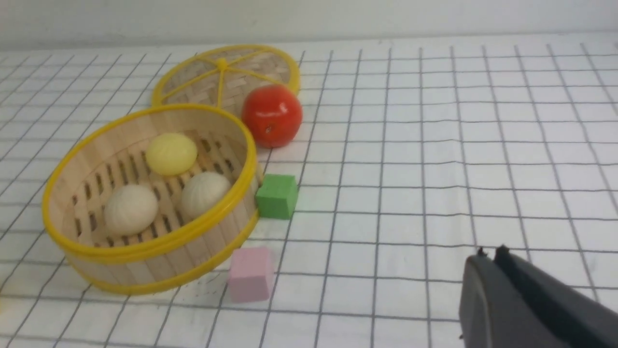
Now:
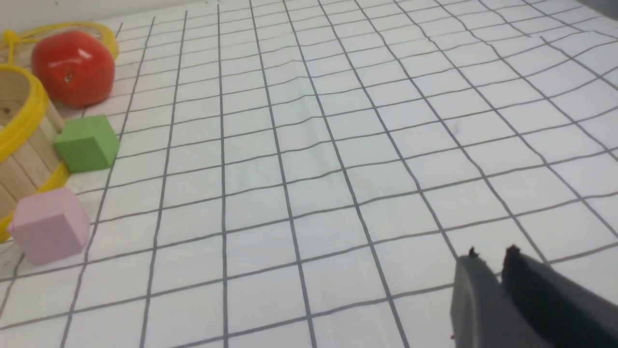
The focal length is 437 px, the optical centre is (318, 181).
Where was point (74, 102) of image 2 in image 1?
[266, 145]
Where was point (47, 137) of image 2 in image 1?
[252, 192]
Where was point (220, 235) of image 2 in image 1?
[370, 317]
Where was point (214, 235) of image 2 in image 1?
[365, 316]
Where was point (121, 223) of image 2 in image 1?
[296, 280]
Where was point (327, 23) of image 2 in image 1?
[492, 99]
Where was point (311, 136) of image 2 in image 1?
[458, 237]
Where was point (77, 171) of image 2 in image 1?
[265, 216]
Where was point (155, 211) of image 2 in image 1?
[322, 276]
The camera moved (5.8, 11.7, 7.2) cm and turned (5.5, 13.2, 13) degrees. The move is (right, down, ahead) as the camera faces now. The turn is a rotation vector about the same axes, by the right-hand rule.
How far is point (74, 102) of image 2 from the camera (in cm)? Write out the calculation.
Match in image 1: (266, 145)
Lens distortion: small
Corrected for the turn = (266, 145) rotated by (-5.5, -13.2, -13) degrees = (158, 211)
Disparity in y = 211 - 102 = 109 px
Pixels from centre = 211 - 181 = 30 px
Depth = (focal length × move down - pixels from centre × move ahead) / disparity = (437 × 11.7 - 30 × 7.2) / 109 = (5112.9 - 216) / 109 = 4896.9 / 109 = 44.9 cm
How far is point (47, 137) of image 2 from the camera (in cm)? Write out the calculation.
Match in image 1: (252, 192)
Lens distortion: small
Corrected for the turn = (252, 192) rotated by (-5.5, -13.2, -13) degrees = (153, 264)
Disparity in y = 264 - 137 = 127 px
Pixels from centre = 264 - 181 = 83 px
Depth = (focal length × move down - pixels from centre × move ahead) / disparity = (437 × 11.7 - 83 × 7.2) / 127 = (5112.9 - 597.6) / 127 = 4515.3 / 127 = 35.6 cm
